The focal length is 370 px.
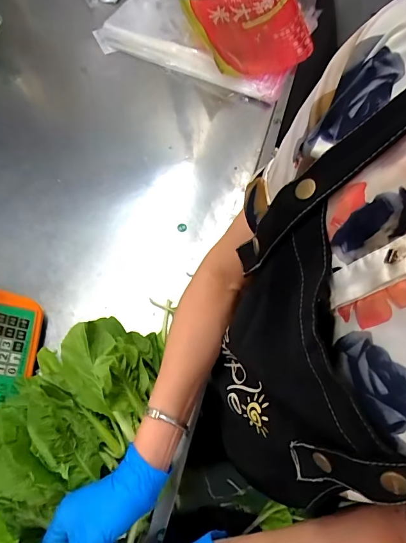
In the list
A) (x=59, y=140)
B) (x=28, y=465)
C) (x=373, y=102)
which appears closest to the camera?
(x=373, y=102)

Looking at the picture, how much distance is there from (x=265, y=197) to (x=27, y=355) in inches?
16.11

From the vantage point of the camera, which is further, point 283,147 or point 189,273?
point 189,273

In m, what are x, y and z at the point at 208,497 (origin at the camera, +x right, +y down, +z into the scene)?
(0.016, 0.715, 1.220)

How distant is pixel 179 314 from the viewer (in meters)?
0.43

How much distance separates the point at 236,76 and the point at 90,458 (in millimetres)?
726

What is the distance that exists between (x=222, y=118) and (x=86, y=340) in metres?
0.53

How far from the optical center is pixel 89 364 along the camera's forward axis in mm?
469

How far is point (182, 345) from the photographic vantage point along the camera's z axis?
42.0cm

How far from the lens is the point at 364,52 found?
24.4 centimetres

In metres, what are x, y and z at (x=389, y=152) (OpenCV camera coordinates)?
(0.112, -0.072, 0.224)

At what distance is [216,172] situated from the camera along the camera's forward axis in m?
0.70

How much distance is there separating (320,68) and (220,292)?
0.93 metres

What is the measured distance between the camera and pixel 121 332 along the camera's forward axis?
1.759ft

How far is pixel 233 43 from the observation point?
828 mm

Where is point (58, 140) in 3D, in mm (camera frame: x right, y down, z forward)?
(-303, -276, 768)

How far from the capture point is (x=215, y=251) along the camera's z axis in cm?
42.1

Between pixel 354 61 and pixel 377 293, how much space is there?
15.9 centimetres

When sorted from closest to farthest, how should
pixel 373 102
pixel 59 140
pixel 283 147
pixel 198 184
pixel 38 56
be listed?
pixel 373 102 < pixel 283 147 < pixel 198 184 < pixel 59 140 < pixel 38 56

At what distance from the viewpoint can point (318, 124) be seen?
0.880 feet

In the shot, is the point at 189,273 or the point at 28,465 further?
the point at 189,273

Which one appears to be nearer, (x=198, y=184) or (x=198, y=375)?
(x=198, y=375)

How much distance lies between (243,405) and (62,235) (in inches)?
17.22
